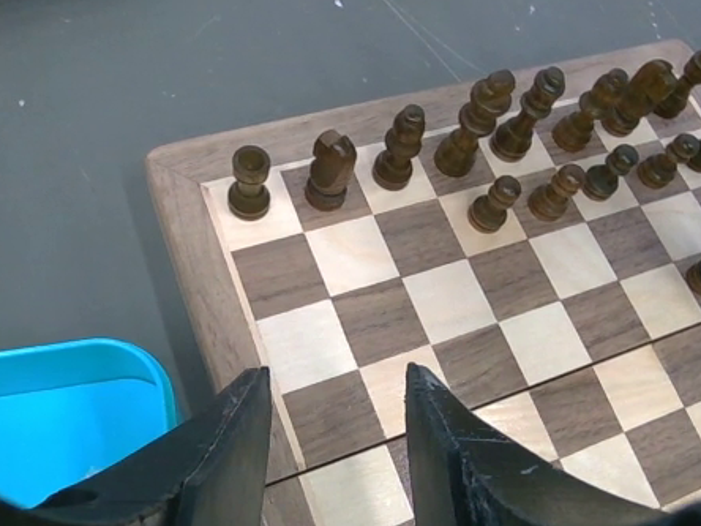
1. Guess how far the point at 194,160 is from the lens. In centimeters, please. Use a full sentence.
The depth of the point at 194,160 is 25.5cm.
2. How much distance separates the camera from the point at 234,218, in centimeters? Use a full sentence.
The point at 234,218 appears at a camera distance of 24.7cm.
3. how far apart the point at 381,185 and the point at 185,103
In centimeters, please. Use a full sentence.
The point at 185,103 lies at a distance from the point at 381,185 of about 10.6cm.
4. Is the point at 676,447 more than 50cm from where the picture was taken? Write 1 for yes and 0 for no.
0
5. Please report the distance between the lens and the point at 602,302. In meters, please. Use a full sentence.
The range from the camera to the point at 602,302 is 0.261m.
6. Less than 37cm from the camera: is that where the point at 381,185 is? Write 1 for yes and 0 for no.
1
